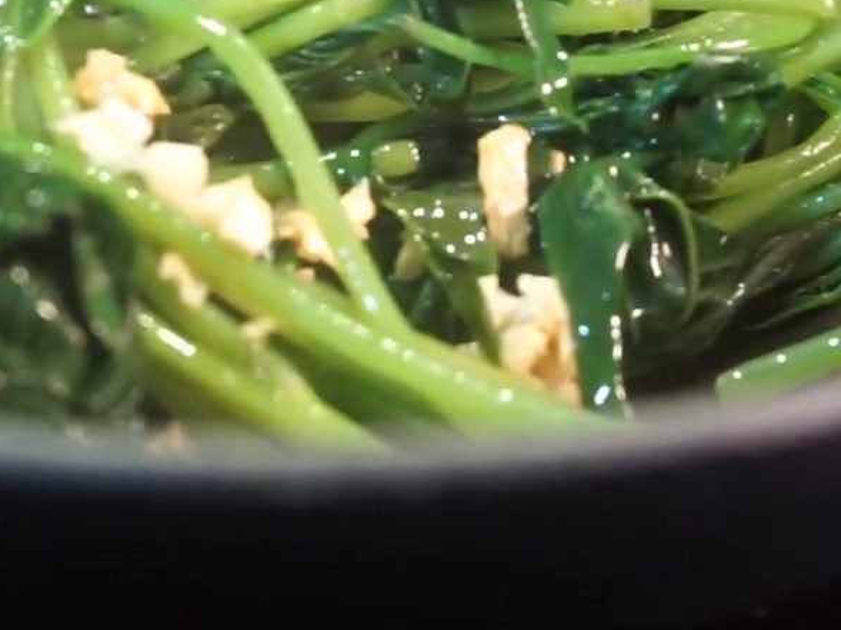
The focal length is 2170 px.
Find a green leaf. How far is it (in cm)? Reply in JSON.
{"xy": [593, 270], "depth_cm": 25.6}
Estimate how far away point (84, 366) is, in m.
0.227
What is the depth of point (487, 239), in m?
0.262
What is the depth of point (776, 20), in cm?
28.4
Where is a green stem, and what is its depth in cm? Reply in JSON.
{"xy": [294, 300], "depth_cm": 24.4}
